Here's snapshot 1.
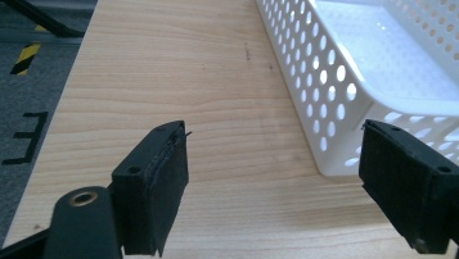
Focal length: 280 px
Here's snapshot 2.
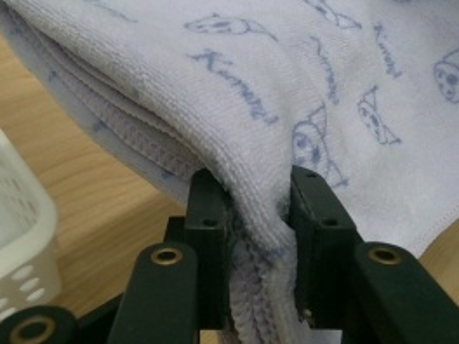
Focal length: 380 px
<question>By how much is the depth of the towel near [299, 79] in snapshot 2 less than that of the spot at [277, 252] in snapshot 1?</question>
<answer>0.037 meters</answer>
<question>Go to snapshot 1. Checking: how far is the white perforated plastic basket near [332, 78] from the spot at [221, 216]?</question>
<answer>approx. 0.105 meters</answer>
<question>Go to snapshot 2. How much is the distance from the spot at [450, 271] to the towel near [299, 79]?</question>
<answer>approx. 0.226 meters</answer>
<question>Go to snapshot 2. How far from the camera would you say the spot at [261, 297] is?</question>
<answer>approx. 0.089 meters</answer>
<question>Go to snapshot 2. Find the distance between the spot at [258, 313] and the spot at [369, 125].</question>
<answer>approx. 0.089 meters</answer>
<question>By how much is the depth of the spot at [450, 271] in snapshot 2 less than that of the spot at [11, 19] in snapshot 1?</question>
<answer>0.932 meters</answer>
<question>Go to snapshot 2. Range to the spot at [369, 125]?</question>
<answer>approx. 0.146 meters</answer>
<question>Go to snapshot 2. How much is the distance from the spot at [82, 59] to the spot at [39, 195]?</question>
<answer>approx. 0.080 meters</answer>
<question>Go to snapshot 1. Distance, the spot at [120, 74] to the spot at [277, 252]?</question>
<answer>approx. 0.177 meters</answer>
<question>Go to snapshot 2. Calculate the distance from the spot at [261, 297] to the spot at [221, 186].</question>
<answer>approx. 0.028 meters</answer>
